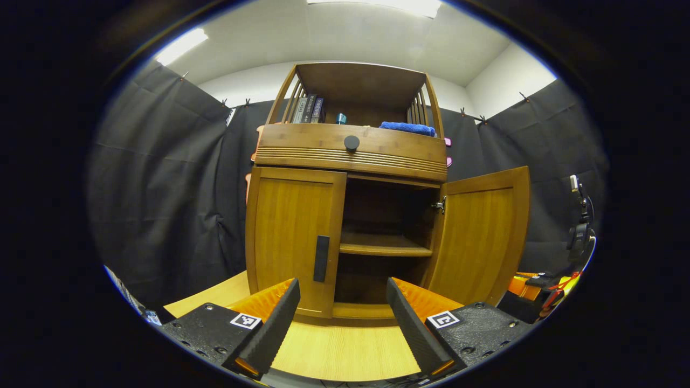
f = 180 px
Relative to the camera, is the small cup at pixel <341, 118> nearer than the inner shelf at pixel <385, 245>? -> Nope
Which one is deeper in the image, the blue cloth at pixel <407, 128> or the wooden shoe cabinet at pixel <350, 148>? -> blue cloth
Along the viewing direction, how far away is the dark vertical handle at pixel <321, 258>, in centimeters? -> 40.1
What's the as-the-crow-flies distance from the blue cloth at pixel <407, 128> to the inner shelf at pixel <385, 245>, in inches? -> 17.0
